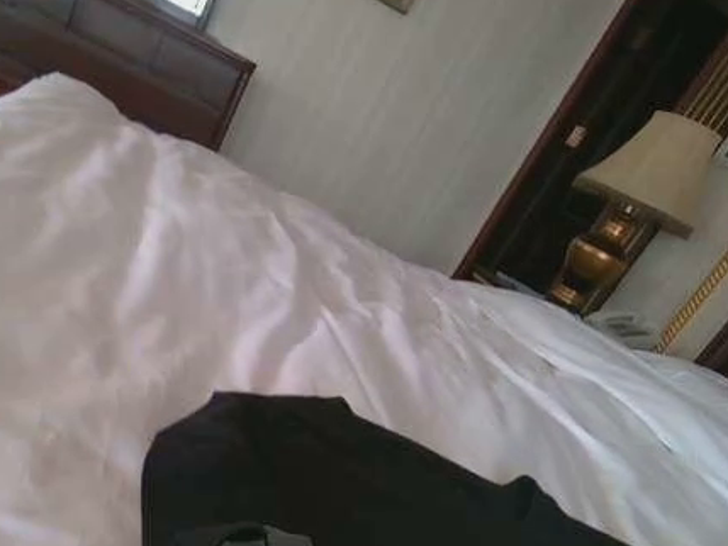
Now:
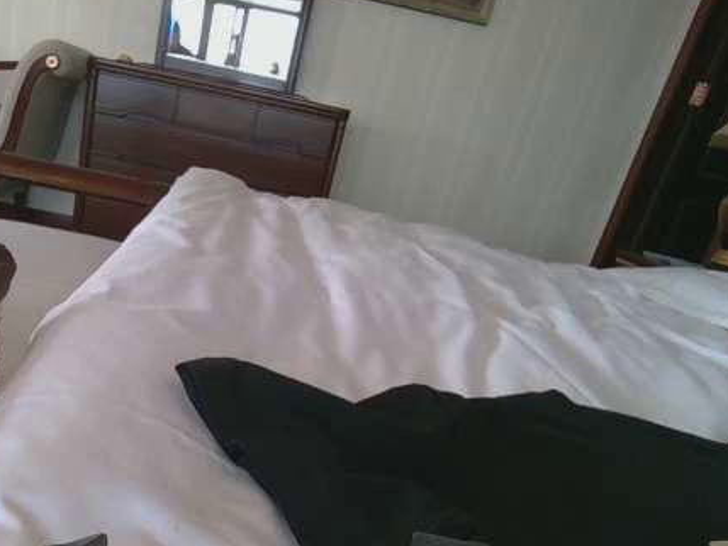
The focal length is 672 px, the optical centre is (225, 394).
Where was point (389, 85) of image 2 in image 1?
[302, 50]
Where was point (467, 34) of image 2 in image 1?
[386, 18]
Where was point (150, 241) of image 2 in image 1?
out of view
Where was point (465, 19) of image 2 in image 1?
[387, 2]
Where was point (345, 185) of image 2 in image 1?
[239, 144]
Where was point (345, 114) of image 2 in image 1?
[250, 67]
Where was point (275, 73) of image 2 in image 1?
[195, 8]
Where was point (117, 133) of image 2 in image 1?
[3, 22]
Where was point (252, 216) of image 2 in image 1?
[100, 140]
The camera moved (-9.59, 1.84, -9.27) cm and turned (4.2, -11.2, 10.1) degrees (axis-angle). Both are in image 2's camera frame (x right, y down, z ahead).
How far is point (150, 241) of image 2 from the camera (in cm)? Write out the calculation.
Same point in image 1: out of view, so can't triangulate
Depth by eye ≈ 78.3 cm
